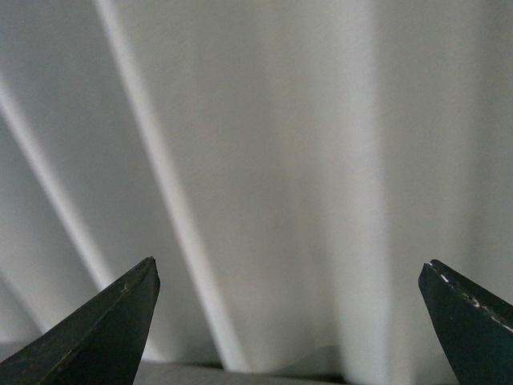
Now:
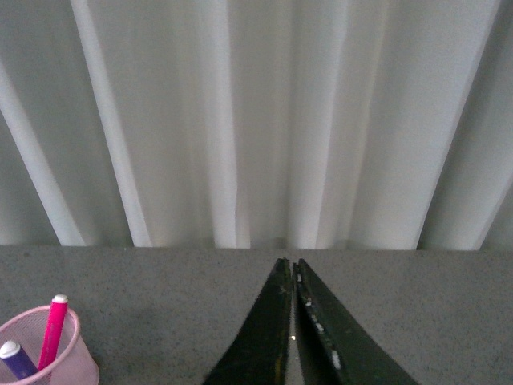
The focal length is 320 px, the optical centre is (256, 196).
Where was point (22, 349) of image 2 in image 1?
out of view
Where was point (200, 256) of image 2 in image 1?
out of view
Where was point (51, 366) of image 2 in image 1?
out of view
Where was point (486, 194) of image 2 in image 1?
out of view
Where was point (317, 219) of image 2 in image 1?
out of view
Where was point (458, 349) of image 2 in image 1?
out of view
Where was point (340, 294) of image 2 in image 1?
out of view
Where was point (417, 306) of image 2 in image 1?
out of view
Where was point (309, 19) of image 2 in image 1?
out of view
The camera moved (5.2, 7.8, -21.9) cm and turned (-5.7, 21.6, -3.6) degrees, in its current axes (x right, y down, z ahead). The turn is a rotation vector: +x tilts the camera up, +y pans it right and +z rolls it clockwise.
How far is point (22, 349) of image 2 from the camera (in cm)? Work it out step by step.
Same point in image 1: out of view, so can't triangulate
Estimated depth ~ 27.4 cm
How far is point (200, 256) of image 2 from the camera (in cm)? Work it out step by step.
Same point in image 1: out of view, so can't triangulate
Estimated depth ~ 57.6 cm
